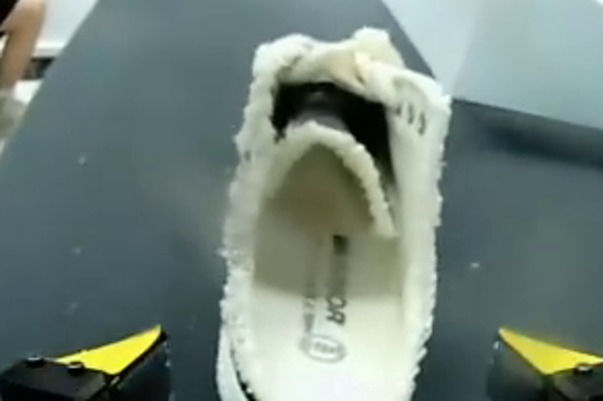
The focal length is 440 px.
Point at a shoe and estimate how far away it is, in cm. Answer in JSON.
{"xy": [336, 204], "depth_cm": 20.4}
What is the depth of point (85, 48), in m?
0.33
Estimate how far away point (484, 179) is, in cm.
31.1
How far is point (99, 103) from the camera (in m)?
0.28
